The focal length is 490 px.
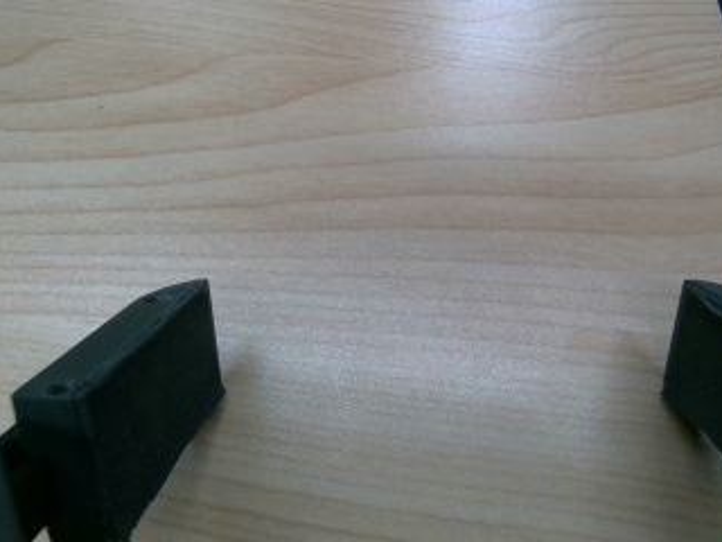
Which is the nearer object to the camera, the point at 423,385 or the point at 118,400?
the point at 118,400

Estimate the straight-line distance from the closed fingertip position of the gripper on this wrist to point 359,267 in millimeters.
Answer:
20

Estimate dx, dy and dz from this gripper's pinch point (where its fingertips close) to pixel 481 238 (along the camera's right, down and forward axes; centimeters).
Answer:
(1.1, -1.4, 0.3)

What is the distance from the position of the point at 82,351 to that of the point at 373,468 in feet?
0.18

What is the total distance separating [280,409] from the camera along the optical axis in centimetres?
10.0

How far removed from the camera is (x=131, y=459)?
0.215 feet

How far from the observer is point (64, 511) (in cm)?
6.1

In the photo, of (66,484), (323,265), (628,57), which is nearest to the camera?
(66,484)

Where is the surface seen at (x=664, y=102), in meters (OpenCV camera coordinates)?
(0.085, -0.047, 0.130)

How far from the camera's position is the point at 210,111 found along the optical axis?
0.14 m

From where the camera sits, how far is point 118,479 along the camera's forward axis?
6.3 cm

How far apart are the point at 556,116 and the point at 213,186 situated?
0.303ft

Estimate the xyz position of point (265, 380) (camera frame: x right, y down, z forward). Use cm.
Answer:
(-1.9, 2.2, 10.2)

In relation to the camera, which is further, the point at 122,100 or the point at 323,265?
the point at 122,100

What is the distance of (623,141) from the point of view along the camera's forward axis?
0.408 feet

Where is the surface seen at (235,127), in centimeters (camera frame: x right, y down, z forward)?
(-3.3, -3.8, 13.4)

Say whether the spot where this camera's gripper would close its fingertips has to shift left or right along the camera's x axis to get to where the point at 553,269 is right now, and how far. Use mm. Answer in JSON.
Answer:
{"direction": "right", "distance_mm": 26}

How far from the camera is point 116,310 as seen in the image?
11.1 cm

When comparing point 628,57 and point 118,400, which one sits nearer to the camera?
point 118,400

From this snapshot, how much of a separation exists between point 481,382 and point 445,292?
0.02 metres

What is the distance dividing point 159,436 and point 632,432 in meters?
0.09

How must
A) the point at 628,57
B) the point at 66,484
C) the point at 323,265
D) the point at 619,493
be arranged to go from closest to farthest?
the point at 66,484
the point at 619,493
the point at 323,265
the point at 628,57

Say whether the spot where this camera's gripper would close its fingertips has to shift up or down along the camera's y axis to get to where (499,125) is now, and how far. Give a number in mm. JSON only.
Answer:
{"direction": "up", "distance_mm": 46}

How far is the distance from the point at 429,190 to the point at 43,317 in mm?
92

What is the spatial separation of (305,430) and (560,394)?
52mm

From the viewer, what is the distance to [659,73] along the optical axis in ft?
0.44

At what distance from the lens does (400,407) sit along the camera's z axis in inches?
3.86
